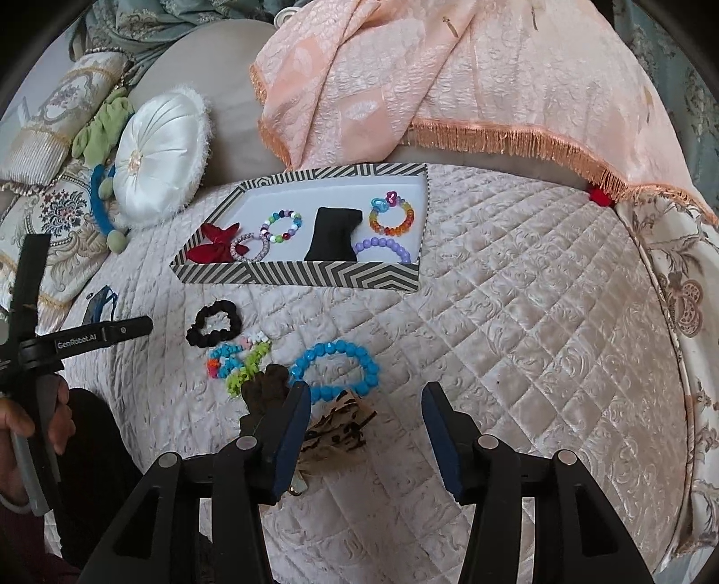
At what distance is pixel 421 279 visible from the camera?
27.2cm

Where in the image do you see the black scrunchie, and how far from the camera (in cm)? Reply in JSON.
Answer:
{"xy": [215, 324], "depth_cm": 27.8}

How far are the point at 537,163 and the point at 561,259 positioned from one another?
263 mm

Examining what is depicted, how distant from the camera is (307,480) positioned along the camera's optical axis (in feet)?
0.554

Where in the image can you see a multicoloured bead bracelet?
[282,226]

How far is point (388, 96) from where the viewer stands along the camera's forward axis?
0.349m

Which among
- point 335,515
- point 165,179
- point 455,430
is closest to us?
point 455,430

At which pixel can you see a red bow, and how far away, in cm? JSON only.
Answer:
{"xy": [215, 245], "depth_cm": 33.5}

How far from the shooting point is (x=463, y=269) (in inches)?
10.68

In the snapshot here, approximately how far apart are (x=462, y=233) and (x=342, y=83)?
366 millimetres

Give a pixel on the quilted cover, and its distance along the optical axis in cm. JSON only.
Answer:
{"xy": [517, 337], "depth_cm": 21.2}

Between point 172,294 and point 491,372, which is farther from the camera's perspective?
point 172,294

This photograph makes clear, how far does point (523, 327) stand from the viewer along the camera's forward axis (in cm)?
21.7

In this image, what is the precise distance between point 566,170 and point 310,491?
2.020 ft

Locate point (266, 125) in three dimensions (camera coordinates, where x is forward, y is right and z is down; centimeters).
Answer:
(43.5, -19.3, -38.9)

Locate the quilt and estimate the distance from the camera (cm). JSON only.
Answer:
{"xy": [517, 360], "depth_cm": 20.0}

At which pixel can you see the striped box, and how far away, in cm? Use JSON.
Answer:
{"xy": [297, 273], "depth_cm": 27.3}

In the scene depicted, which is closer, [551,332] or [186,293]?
[551,332]

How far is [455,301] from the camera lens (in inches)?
9.79

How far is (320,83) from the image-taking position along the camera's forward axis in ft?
1.212

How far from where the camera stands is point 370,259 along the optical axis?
0.297 meters

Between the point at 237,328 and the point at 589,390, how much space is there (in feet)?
1.082

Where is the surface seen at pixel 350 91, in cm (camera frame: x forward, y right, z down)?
(37.4, -2.0, -40.7)
